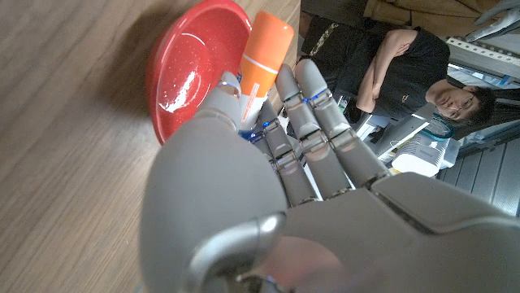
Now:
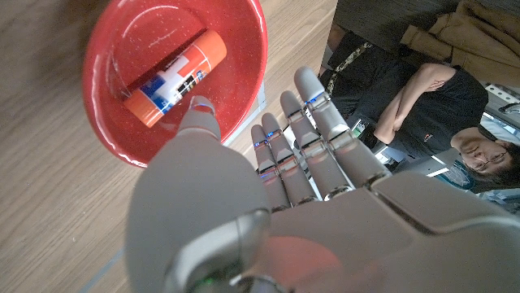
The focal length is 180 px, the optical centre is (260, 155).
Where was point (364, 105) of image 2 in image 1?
[342, 81]
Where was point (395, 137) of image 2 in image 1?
[376, 105]
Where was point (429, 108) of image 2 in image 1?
[400, 71]
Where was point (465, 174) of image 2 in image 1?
[445, 124]
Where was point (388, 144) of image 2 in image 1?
[371, 112]
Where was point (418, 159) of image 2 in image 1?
[401, 121]
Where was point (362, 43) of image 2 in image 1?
[329, 24]
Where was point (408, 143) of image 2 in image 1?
[388, 108]
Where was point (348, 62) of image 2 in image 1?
[320, 44]
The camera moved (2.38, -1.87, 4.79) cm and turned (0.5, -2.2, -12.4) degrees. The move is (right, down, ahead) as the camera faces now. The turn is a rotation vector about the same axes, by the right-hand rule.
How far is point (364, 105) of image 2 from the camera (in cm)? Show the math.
Match in image 1: (342, 81)
Lens distortion: small, but non-square pixels can throw off triangulation
Estimated depth: about 122.4 cm
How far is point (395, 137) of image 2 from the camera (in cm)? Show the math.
Match in image 1: (376, 105)
Lens distortion: small
With the camera's turn undone = (376, 105) rotated by (-0.5, 2.2, 12.4) degrees = (394, 133)
Shift in y = 133 - 137 = -4 px, too small to triangulate
Estimated depth: about 124.1 cm
